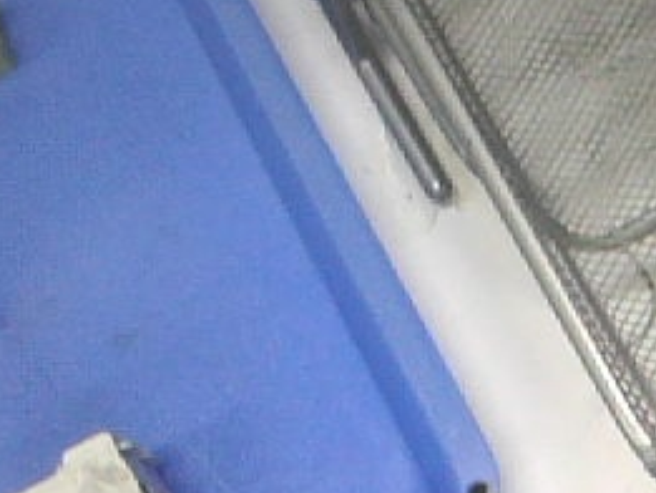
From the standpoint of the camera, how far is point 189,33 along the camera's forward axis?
1.569 ft

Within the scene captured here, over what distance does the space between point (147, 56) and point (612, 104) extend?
0.18 metres

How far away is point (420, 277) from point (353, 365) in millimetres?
39

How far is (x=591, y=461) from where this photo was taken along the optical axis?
383 mm

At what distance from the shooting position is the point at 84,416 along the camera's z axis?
0.43 metres

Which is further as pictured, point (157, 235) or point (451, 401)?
point (157, 235)

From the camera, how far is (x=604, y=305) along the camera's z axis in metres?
0.40

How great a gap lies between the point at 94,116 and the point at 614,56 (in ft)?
0.63

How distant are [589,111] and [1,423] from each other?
229 mm

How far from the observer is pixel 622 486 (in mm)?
377

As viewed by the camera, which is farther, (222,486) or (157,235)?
(157,235)

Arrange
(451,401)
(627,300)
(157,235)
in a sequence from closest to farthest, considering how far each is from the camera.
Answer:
(451,401) < (627,300) < (157,235)

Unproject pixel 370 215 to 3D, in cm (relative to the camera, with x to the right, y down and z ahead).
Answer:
(1.5, -1.1, 43.6)

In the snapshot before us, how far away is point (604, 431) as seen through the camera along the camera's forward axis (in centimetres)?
38.6

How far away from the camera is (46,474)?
0.42 metres

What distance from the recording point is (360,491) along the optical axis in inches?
15.57

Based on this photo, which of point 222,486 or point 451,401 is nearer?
point 451,401

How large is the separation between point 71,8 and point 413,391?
0.22 meters

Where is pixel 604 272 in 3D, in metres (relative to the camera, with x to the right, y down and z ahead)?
(0.093, 0.009, 0.407)

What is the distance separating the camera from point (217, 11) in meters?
0.45

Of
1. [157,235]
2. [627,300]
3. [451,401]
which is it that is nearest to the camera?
[451,401]

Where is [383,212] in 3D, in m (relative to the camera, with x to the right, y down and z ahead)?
(0.019, -0.012, 0.435)

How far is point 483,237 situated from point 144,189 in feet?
0.41
